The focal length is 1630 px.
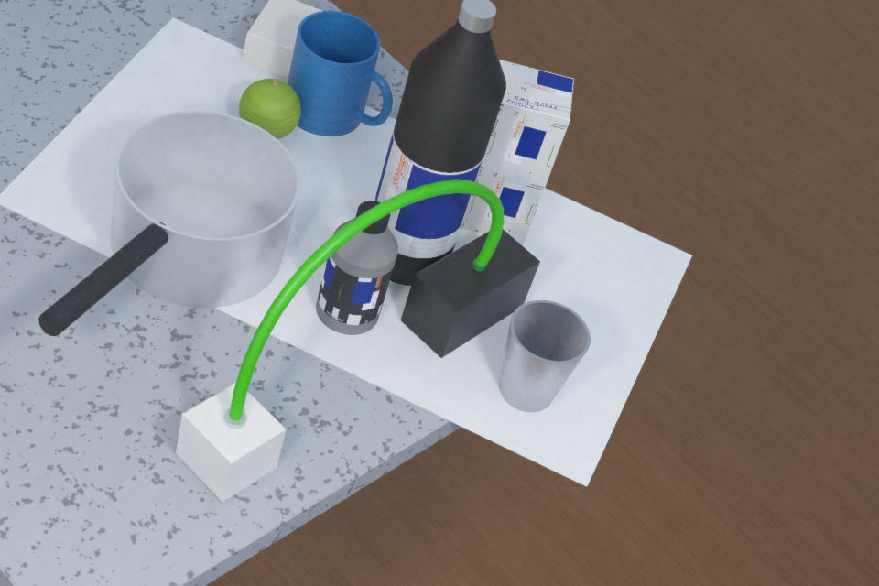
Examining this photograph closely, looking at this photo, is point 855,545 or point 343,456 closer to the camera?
point 343,456

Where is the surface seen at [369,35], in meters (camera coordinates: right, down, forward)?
(-0.073, -0.268, 1.700)

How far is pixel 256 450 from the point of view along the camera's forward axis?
1.359m

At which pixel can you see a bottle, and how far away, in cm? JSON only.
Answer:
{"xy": [358, 277], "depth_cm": 148.0}

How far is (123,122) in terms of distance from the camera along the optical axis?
1.663m

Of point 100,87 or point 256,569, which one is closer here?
point 100,87

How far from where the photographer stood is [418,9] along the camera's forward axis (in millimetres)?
3222

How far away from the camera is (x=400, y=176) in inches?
59.36

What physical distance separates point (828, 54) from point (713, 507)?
1278 millimetres

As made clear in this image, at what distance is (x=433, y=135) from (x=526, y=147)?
15.2cm

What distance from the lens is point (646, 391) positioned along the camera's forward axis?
8.773ft

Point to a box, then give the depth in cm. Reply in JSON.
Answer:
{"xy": [276, 35], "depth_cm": 174.4}

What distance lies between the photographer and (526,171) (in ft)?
5.252

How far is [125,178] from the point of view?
1.546 m

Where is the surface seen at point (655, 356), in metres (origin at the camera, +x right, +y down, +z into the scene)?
(0.361, 0.106, 2.731)

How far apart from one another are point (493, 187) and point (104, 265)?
421mm

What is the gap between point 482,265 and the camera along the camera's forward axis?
1.530m

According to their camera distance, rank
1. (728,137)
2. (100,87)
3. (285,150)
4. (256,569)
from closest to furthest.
(285,150)
(100,87)
(256,569)
(728,137)

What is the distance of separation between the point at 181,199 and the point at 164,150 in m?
0.054
